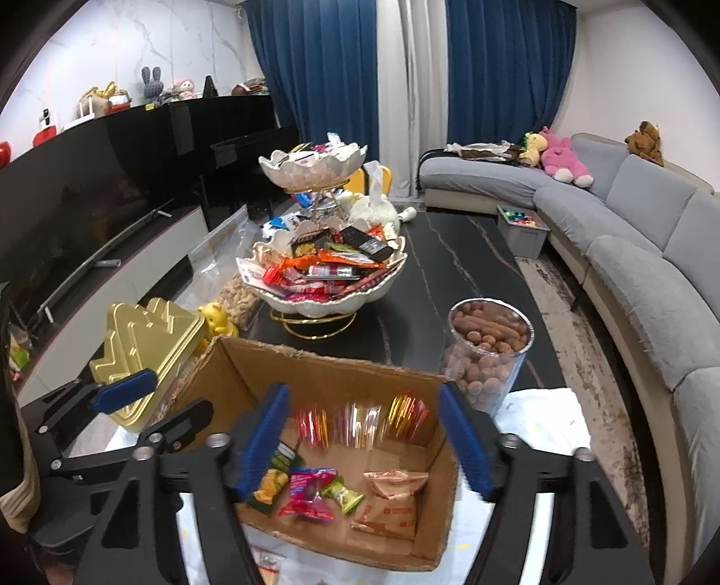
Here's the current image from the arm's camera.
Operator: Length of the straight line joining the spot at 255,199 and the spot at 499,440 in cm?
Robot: 212.5 centimetres
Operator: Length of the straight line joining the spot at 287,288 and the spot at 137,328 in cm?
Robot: 23.5 centimetres
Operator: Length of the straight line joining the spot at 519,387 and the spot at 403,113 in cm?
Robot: 232.6 centimetres
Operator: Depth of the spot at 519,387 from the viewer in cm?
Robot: 36.5 centimetres
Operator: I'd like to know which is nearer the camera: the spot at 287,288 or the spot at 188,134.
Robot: the spot at 287,288
